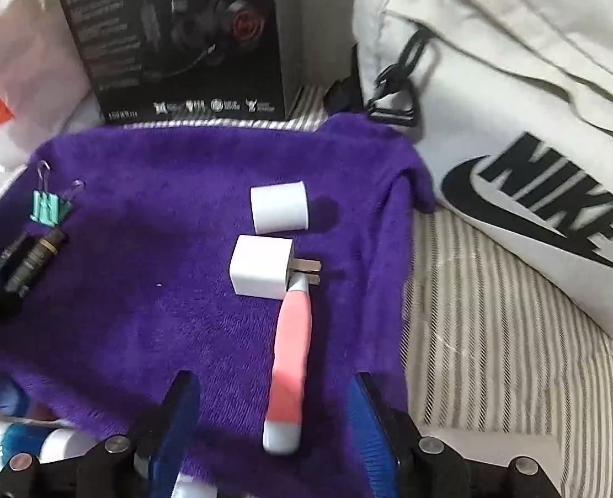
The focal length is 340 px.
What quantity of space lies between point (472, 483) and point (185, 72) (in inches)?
13.37

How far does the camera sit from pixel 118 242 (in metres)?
0.21

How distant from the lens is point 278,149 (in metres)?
0.23

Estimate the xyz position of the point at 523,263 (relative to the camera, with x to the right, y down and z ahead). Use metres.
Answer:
(0.153, 0.005, 0.202)

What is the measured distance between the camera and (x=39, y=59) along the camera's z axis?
221 millimetres

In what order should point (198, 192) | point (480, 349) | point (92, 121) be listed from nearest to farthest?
point (480, 349) → point (198, 192) → point (92, 121)

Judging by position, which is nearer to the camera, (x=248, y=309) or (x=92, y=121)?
(x=248, y=309)

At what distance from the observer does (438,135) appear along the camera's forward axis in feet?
0.60

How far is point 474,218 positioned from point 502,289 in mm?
49

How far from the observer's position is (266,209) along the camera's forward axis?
192 millimetres

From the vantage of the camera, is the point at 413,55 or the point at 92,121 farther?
the point at 92,121

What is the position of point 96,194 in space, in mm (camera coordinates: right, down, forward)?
(-175, -52, 245)

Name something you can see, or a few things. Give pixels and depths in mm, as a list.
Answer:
- white roll (280, 208): 192 mm
- pink tube (292, 353): 148 mm
- white charger plug (262, 268): 163 mm
- white Nike bag (543, 166): 143 mm

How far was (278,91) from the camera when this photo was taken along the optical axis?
28.0 cm

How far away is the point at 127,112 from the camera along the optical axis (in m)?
0.31

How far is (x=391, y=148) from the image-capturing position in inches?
7.95

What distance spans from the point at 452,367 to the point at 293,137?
0.572 feet

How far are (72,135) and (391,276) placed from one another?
1.008 ft
